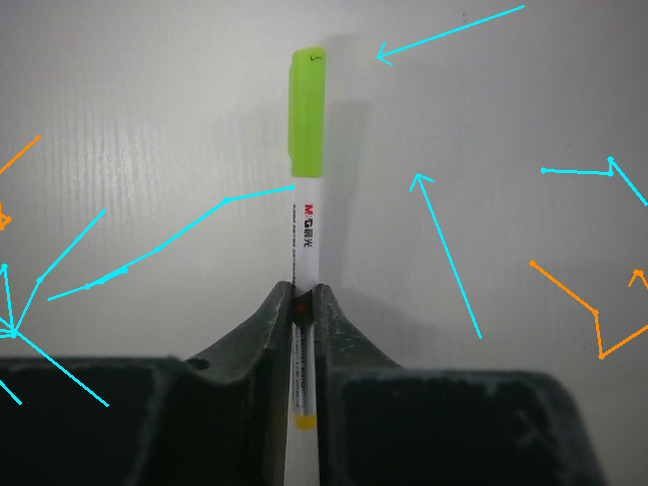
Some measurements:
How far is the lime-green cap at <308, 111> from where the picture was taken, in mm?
137

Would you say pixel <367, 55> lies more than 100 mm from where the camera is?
yes

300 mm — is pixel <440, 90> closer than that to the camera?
yes

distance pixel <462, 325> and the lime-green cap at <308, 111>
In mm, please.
106

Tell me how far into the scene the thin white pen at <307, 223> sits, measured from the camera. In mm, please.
146

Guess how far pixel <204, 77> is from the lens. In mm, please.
160

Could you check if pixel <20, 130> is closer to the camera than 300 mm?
yes

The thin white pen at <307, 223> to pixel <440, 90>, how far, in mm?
80

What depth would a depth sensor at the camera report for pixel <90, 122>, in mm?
158

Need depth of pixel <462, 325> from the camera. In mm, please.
166

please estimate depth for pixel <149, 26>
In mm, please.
158

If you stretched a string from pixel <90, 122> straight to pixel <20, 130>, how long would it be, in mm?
27

